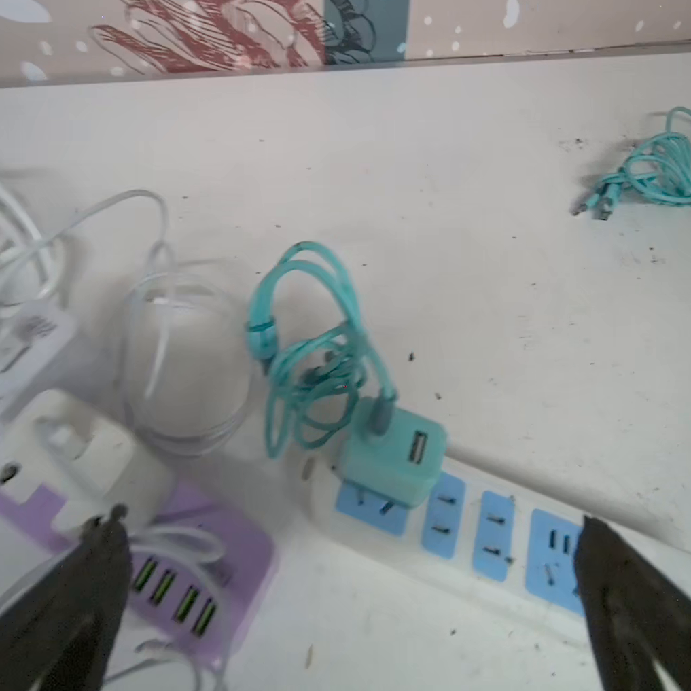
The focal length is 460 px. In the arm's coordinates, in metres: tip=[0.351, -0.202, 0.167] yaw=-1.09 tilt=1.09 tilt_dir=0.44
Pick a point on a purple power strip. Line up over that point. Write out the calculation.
Purple power strip: at (209, 629)
Where the gripper would land: (325, 591)
Error right in the image ≈ -0.047 m
Error up in the image ≈ -0.014 m
Image right, in the arm's axes = (cos(yaw), sin(yaw)) = (cos(-1.09), sin(-1.09)) = (0.462, -0.887)
Image up, in the arm's axes = (-sin(yaw), cos(yaw)) = (0.887, 0.462)
Move = error right × image right + error up × image up = -0.047 × (0.462, -0.887) + (-0.014) × (0.887, 0.462) = (-0.034, 0.035) m
Target = tip + move = (0.351, -0.202) + (-0.034, 0.035) = (0.317, -0.167) m
Distance to move = √((-0.034)² + 0.035²) = 0.049 m
Lined up to begin with (within 0.02 m)? 0.049 ≥ 0.02, so no
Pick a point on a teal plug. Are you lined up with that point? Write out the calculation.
Teal plug: at (390, 459)
Where the gripper would land: (325, 591)
Error right in the image ≈ 0.023 m
Error up in the image ≈ 0.038 m
Image right, in the arm's axes = (cos(yaw), sin(yaw)) = (cos(-1.09), sin(-1.09)) = (0.462, -0.887)
Image up, in the arm's axes = (-sin(yaw), cos(yaw)) = (0.887, 0.462)
Move = error right × image right + error up × image up = 0.023 × (0.462, -0.887) + 0.038 × (0.887, 0.462) = (0.044, -0.003) m
Target = tip + move = (0.351, -0.202) + (0.044, -0.003) = (0.395, -0.205) m
Distance to move = √(0.044² + (-0.003)²) = 0.044 m
Lined up (within 0.02 m)? 0.044 ≥ 0.02, so no
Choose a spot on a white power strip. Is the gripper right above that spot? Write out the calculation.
White power strip: at (481, 516)
Where the gripper would land: (325, 591)
Error right in the image ≈ 0.072 m
Error up in the image ≈ 0.026 m
Image right, in the arm's axes = (cos(yaw), sin(yaw)) = (cos(-1.09), sin(-1.09)) = (0.462, -0.887)
Image up, in the arm's axes = (-sin(yaw), cos(yaw)) = (0.887, 0.462)
Move = error right × image right + error up × image up = 0.072 × (0.462, -0.887) + 0.026 × (0.887, 0.462) = (0.056, -0.052) m
Target = tip + move = (0.351, -0.202) + (0.056, -0.052) = (0.407, -0.254) m
Distance to move = √(0.056² + (-0.052)²) = 0.076 m
Lined up (within 0.02 m)? 0.076 ≥ 0.02, so no
